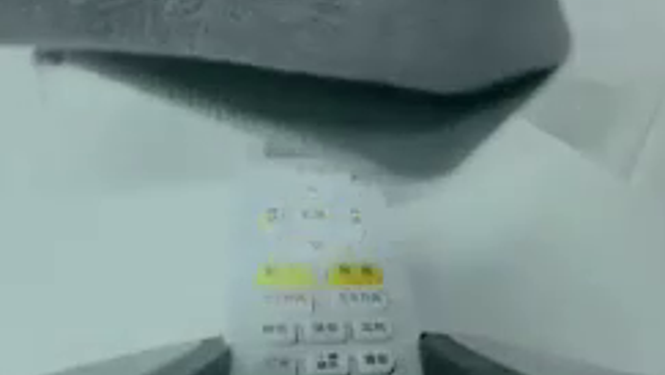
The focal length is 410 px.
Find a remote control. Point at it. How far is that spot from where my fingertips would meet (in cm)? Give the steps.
Where the fingertips would meet: pixel (348, 342), depth ≈ 11.0 cm
Remote control: pixel (321, 307), depth ≈ 8.4 cm
Ahead = object depth − fingertip depth = 8.4 − 11.0 = -2.6 cm
Right of the fingertips ≈ -0.8 cm
Down from the fingertips ≈ -2.1 cm
Distance = √(ahead² + right² + down²) = √((-2.6)² + (-0.8)² + (-2.1)²) = 3.4 cm
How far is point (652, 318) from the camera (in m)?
0.122
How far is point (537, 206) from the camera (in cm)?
17.6
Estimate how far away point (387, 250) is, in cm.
9.6
